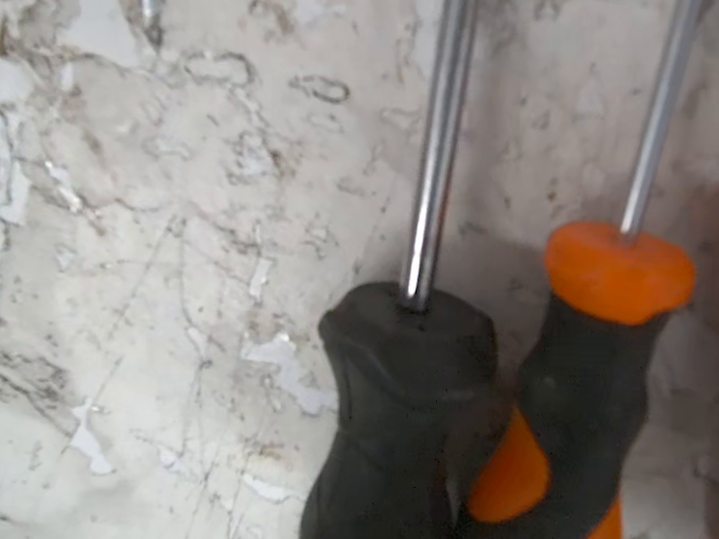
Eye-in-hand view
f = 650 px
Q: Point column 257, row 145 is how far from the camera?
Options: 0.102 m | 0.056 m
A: 0.102 m
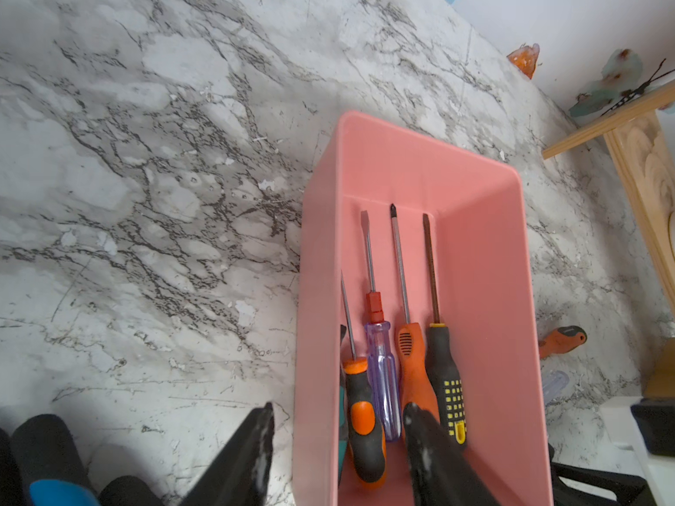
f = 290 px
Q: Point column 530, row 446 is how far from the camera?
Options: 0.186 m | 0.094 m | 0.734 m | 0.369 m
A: 0.186 m
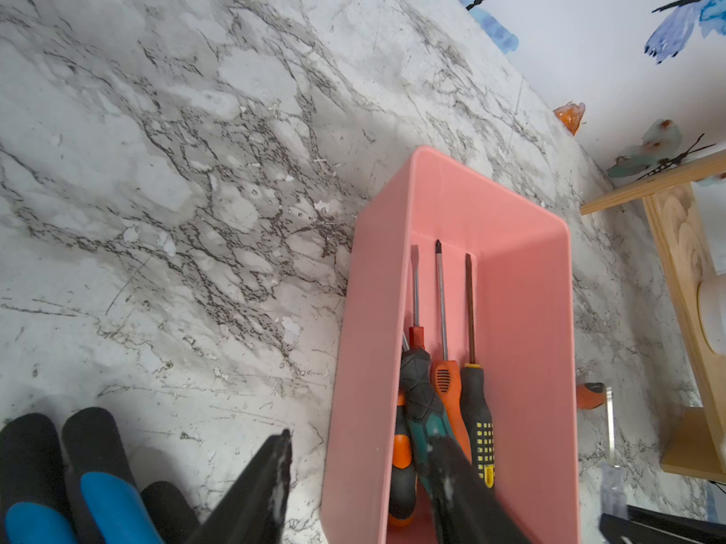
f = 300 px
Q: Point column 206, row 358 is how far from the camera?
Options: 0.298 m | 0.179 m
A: 0.179 m
